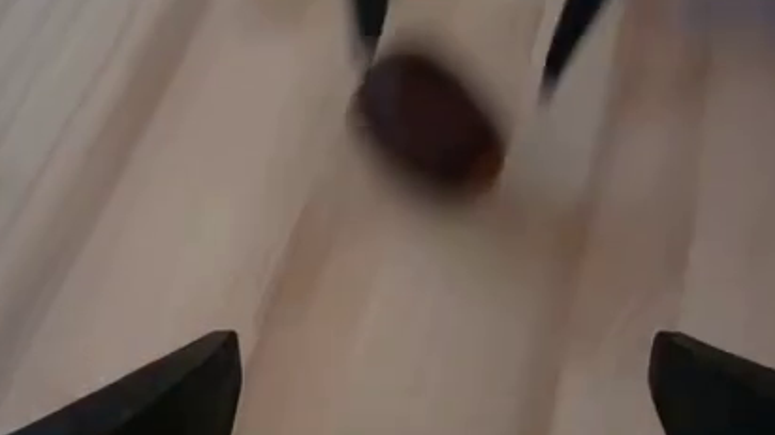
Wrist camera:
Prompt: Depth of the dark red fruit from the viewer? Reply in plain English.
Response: Relative to the camera, the dark red fruit sits at a depth of 28.6 cm.

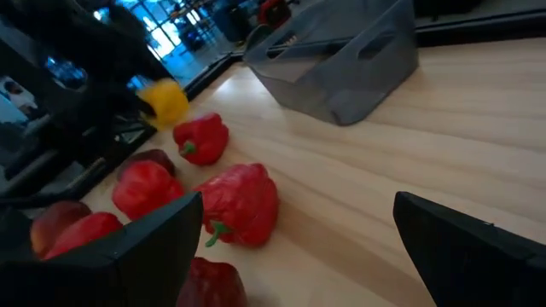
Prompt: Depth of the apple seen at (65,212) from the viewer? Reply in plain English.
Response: Relative to the camera, the apple seen at (65,212) sits at a depth of 39.6 cm.

